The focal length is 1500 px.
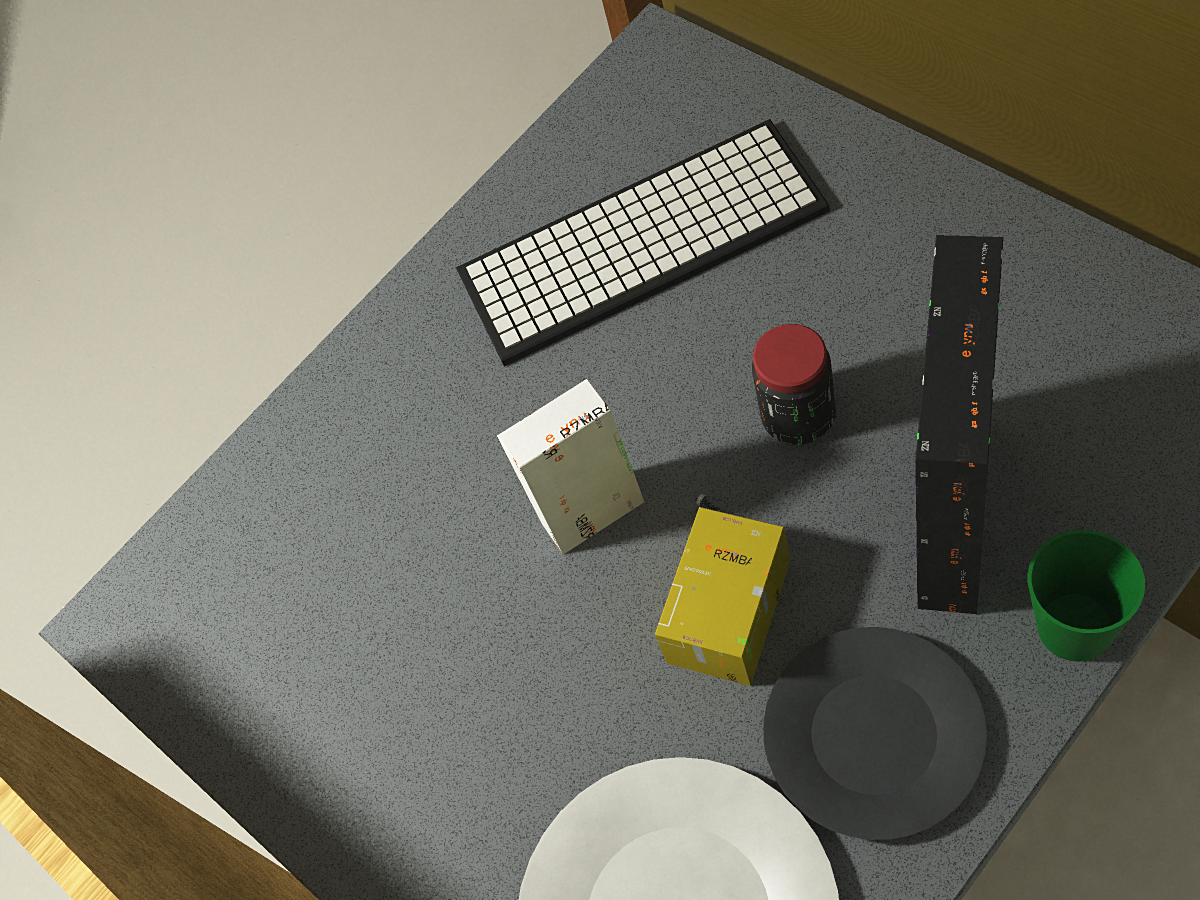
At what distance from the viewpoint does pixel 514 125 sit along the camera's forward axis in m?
2.711

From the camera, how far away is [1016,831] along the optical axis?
1962mm

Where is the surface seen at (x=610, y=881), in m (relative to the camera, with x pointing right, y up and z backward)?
(0.008, -0.348, -1.213)

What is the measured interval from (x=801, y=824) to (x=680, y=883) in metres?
0.108

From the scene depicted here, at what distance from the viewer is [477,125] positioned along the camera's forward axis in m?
2.728

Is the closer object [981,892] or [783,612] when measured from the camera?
[783,612]

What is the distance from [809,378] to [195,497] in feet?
2.018

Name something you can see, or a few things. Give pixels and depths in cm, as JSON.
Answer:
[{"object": "cup", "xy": [1083, 592], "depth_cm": 124.8}]

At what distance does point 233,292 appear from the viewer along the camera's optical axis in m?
2.648

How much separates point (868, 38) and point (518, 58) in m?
1.387

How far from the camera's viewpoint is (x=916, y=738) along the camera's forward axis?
122.1 cm

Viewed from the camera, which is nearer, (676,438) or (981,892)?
(676,438)

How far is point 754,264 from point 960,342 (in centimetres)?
42.6

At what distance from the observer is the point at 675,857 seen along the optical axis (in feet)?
3.976

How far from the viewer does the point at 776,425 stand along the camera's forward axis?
1347 mm

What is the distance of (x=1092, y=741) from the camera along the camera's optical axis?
1999mm

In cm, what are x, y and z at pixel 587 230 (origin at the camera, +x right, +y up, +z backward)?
(-1.3, 22.2, -151.6)

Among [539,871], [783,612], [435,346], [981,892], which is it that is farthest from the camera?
[981,892]
